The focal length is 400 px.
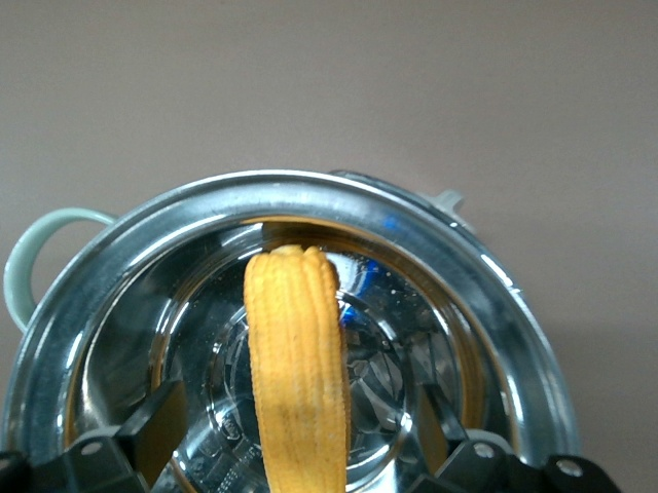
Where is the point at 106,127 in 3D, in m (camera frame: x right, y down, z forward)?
(-0.181, -0.097, 0.317)

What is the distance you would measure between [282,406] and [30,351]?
0.113 meters

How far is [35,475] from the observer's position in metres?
0.102

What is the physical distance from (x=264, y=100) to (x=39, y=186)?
0.198 metres

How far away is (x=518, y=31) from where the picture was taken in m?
0.286

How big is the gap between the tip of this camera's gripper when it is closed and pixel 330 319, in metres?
0.039

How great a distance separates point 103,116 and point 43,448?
24.8 centimetres

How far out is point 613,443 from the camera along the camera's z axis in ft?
0.880

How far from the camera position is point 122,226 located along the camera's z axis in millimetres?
167

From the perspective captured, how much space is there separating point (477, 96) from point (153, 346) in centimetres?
27.2

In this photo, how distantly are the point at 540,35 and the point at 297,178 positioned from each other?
24.1 centimetres

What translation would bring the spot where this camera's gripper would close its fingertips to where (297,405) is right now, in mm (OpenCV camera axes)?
(-5, 16, 26)

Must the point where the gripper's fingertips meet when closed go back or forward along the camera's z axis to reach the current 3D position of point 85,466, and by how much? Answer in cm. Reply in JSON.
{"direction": "back", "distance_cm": 6.5}

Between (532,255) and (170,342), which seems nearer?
(170,342)

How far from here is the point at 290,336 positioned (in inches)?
7.48

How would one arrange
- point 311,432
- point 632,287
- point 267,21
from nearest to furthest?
point 311,432, point 632,287, point 267,21

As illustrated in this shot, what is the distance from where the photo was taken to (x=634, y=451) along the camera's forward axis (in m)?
0.267

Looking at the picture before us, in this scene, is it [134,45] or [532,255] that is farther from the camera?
[134,45]

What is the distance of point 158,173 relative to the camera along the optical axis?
310 mm

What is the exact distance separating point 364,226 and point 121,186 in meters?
0.237

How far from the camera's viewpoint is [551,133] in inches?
11.06

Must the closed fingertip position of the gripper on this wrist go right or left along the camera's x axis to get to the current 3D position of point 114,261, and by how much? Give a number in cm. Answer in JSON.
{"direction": "left", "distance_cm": 8.3}

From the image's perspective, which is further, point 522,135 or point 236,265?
point 522,135

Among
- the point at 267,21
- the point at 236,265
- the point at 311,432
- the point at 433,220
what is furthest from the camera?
the point at 267,21

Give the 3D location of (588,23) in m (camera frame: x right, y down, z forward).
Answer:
(0.183, -0.161, 0.281)

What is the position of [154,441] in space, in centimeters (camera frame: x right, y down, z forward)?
(-5.5, 6.1, 12.4)

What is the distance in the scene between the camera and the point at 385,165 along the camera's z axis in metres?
0.292
